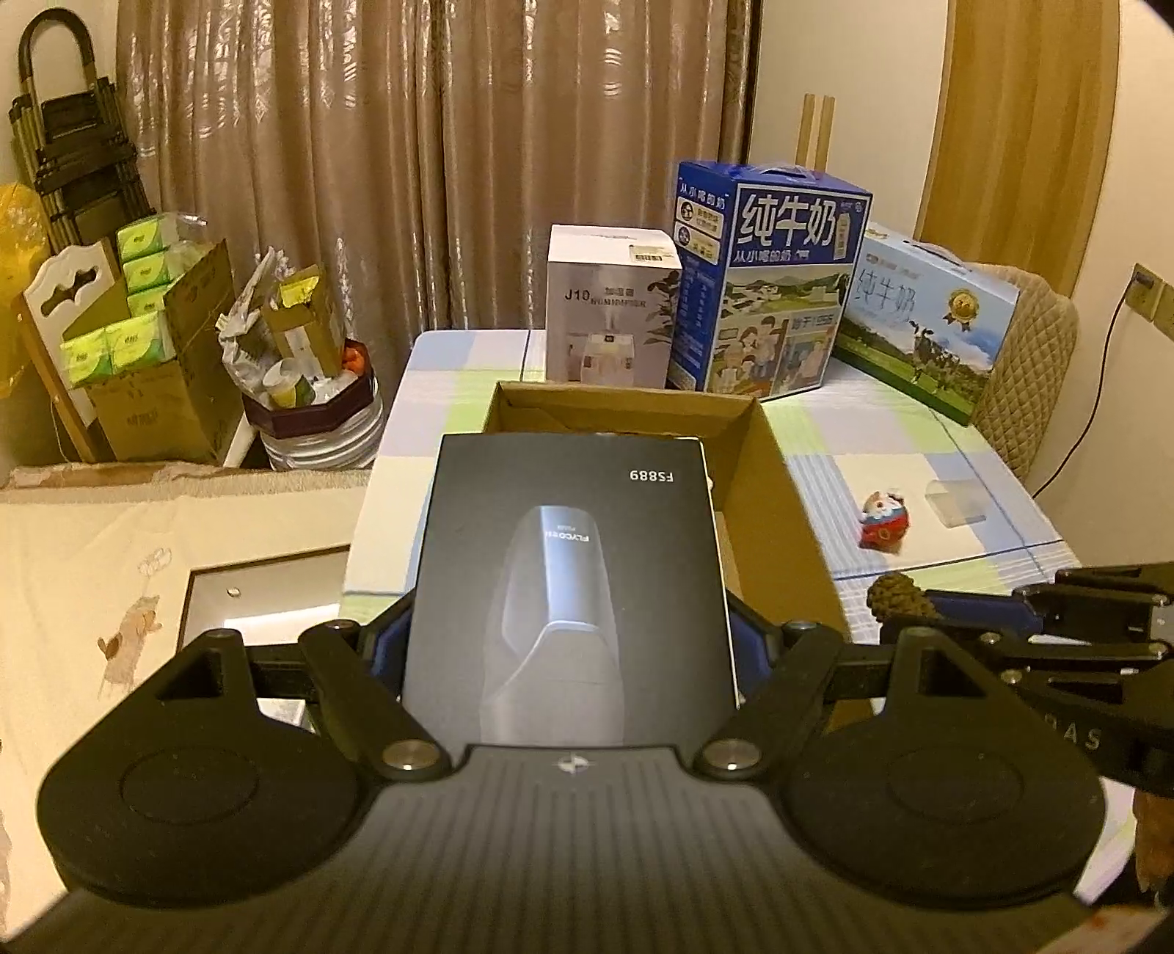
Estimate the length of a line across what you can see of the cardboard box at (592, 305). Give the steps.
Actual span ≈ 13.0 cm
Endpoints: (546, 303), (674, 309)
Apparent span = sqrt((674 - 546)^2 + (309 - 303)^2) = 128 px
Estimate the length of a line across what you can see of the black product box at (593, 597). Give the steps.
Actual span ≈ 7.5 cm
Endpoints: (416, 595), (724, 599)
Apparent span = sqrt((724 - 416)^2 + (599 - 595)^2) = 308 px
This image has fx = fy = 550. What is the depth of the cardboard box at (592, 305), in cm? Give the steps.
Depth = focal length * actual span / apparent span = 550 * 13.0 / 128 = 55.9 cm
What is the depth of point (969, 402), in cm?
62.7
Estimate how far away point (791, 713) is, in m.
0.068
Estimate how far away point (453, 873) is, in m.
0.041
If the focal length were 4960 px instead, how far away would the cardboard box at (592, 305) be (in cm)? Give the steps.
Depth = focal length * actual span / apparent span = 4960 * 13.0 / 128 = 503.8 cm
